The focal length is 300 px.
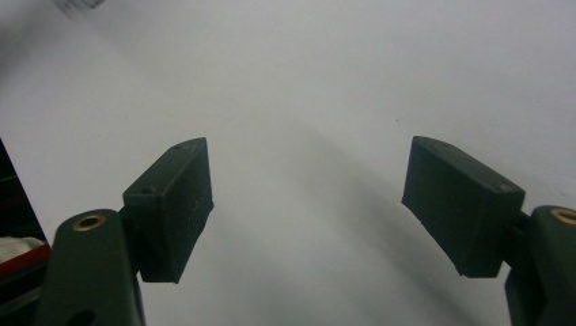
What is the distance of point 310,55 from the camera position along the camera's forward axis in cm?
18.8

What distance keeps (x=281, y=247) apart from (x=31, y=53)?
34.8cm

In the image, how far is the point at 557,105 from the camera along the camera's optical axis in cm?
13.0

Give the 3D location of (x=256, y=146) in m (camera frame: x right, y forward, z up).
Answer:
(-0.018, 0.173, 0.010)

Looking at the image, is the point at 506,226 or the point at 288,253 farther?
the point at 288,253

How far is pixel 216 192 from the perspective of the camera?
168mm

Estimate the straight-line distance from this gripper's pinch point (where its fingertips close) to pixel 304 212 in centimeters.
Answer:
3.9

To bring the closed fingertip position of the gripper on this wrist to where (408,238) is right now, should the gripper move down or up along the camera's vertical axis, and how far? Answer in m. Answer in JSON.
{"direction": "down", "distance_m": 0.026}

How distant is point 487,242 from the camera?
0.071 m

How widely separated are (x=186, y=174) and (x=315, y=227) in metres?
0.078

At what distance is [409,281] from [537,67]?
0.388ft

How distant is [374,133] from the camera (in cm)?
15.3

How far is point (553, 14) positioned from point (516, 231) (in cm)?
14.5

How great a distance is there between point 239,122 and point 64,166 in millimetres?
147

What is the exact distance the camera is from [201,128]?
0.628ft

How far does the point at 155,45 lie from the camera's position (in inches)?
9.66

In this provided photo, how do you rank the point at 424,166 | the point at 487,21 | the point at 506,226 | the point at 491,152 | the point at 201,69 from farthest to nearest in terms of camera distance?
1. the point at 201,69
2. the point at 487,21
3. the point at 491,152
4. the point at 424,166
5. the point at 506,226

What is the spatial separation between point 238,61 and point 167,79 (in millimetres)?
59

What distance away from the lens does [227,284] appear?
14.5 centimetres

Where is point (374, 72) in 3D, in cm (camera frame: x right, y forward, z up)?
(4.9, 16.7, 5.1)

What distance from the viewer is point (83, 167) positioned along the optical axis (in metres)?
0.214

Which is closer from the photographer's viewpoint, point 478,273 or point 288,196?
point 478,273

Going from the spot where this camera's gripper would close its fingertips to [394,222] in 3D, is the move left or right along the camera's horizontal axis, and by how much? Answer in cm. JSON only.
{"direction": "right", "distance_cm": 3.9}

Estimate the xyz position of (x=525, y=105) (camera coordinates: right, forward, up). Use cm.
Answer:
(10.9, 13.4, 2.6)

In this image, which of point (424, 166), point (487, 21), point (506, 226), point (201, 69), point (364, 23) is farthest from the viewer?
point (201, 69)

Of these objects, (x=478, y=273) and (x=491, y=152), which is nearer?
(x=478, y=273)

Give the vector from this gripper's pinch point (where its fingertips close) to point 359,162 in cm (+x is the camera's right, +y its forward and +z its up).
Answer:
(2.7, 3.6, 0.7)
